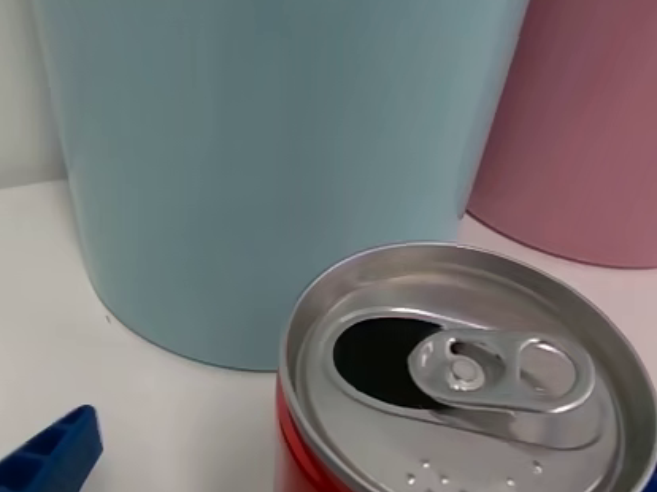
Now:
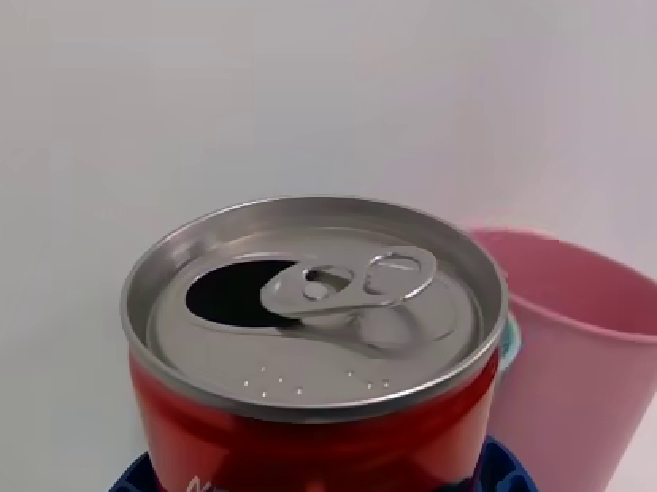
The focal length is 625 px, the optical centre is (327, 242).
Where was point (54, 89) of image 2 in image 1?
out of view
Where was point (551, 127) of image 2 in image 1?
out of view
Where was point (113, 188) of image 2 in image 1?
out of view
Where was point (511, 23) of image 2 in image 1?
out of view
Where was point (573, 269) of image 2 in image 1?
out of view
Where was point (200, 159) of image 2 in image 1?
out of view
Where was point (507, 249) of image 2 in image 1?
out of view
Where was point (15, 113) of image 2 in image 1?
out of view
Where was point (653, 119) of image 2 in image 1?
out of view
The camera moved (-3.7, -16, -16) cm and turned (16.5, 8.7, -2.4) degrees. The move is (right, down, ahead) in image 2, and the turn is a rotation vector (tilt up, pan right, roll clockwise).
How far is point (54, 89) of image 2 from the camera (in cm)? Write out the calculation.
Match in image 1: out of view, so can't triangulate
Estimated depth ≈ 29.6 cm
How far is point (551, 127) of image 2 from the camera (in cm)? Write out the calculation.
Match in image 1: out of view, so can't triangulate
Estimated depth ≈ 48.5 cm
